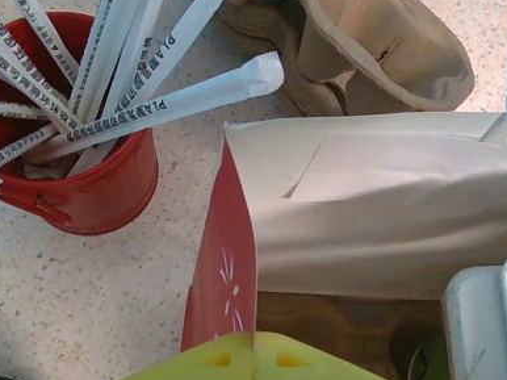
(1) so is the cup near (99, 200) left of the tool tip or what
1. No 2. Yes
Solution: 2
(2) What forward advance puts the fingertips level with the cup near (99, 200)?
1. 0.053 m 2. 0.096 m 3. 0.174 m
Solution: 3
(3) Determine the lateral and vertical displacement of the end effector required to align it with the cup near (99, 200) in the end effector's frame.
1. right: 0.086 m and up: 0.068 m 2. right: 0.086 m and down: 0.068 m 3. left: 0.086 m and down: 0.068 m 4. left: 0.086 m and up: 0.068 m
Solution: 3
